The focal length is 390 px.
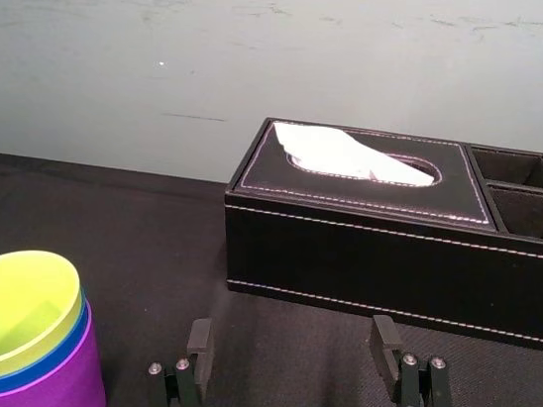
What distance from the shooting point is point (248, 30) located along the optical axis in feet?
1.901

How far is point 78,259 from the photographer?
332 millimetres

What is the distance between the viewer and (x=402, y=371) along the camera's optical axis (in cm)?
14.7

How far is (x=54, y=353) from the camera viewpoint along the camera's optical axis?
16.2 centimetres

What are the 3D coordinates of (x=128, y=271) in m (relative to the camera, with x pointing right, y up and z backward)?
(-0.120, -0.057, -0.324)

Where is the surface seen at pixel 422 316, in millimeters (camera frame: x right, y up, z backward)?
(110, -82, -282)

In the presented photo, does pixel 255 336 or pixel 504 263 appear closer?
pixel 504 263

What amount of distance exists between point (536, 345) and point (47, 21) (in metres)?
0.774

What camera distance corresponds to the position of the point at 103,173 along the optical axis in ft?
1.441

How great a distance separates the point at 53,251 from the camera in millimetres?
340

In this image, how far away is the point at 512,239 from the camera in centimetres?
22.9

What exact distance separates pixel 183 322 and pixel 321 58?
17.48 inches

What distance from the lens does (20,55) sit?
68.1 cm

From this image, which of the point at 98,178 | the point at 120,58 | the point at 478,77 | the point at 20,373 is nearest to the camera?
the point at 20,373

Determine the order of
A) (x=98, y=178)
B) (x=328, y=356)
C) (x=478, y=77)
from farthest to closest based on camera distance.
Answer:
(x=478, y=77) → (x=98, y=178) → (x=328, y=356)

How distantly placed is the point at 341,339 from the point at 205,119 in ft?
1.633

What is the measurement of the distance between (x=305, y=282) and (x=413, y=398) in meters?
0.150

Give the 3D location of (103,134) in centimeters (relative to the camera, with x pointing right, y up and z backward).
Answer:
(-32.2, 13.3, -74.4)

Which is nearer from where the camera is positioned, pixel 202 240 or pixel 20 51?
pixel 202 240

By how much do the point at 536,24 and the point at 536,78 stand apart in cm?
7.2

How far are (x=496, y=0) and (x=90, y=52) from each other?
608 mm

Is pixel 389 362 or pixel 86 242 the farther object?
pixel 86 242

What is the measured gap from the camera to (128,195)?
1.344ft
